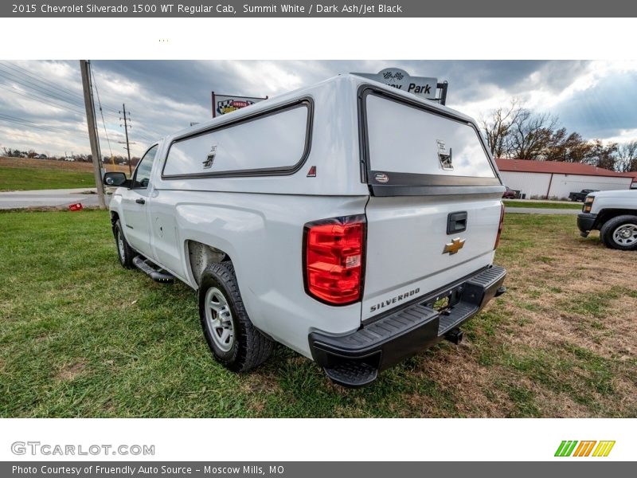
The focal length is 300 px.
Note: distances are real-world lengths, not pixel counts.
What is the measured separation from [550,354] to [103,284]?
5.36 meters

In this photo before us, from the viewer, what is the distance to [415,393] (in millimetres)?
2221

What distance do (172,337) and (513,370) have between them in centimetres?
310

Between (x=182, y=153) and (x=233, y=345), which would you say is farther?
(x=182, y=153)

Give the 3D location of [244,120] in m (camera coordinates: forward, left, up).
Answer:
(2.23, 0.55, 0.88)

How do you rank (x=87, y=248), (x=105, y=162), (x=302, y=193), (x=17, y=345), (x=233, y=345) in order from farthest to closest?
(x=105, y=162) → (x=87, y=248) → (x=17, y=345) → (x=233, y=345) → (x=302, y=193)

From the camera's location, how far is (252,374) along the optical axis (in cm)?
241

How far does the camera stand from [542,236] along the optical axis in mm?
8461

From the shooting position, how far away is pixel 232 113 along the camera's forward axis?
2.31m

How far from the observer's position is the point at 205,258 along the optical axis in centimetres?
280

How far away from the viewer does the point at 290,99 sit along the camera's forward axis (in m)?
1.84

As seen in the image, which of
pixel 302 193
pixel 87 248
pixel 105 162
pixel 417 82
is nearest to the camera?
pixel 302 193

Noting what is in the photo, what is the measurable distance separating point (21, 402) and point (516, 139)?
56.7 m

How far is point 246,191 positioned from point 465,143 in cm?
186

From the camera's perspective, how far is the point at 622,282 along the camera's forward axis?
175 inches

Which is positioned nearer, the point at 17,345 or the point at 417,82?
the point at 17,345

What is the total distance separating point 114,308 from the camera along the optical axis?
11.4 feet

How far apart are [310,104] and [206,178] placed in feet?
4.11

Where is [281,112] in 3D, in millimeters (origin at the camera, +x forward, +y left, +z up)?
(1930, 239, 816)

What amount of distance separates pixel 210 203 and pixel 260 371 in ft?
4.66

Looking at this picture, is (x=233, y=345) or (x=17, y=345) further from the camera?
(x=17, y=345)

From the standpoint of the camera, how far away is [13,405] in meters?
2.05

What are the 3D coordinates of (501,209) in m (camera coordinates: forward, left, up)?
(2.78, -1.70, 0.28)
